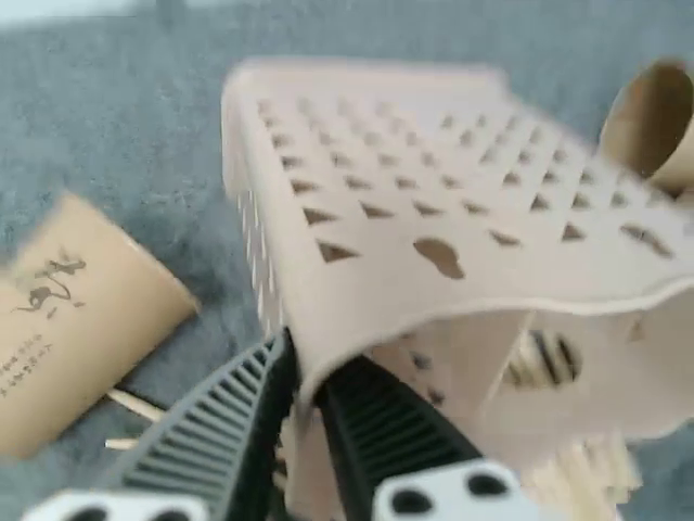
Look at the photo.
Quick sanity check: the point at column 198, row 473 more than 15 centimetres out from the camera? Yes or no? no
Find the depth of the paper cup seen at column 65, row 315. 19.5 centimetres
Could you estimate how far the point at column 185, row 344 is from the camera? 23.4 centimetres
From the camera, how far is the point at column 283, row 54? 34.3 centimetres
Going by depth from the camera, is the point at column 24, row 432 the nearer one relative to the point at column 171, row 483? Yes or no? no
